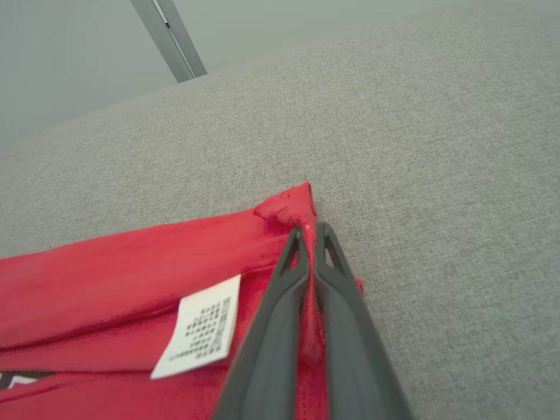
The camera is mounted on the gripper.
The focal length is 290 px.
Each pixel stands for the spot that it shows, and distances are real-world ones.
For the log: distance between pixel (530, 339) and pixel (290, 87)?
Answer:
242 millimetres
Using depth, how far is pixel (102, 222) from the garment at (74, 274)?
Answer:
49 millimetres
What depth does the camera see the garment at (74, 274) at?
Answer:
162 millimetres
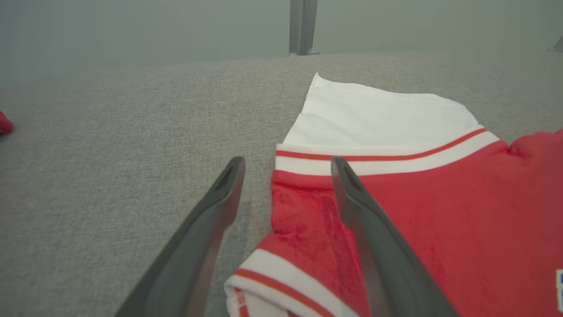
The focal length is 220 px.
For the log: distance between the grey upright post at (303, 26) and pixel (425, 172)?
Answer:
540 millimetres
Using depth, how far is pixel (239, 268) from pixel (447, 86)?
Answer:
263 millimetres
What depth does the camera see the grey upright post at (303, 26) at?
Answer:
554 millimetres
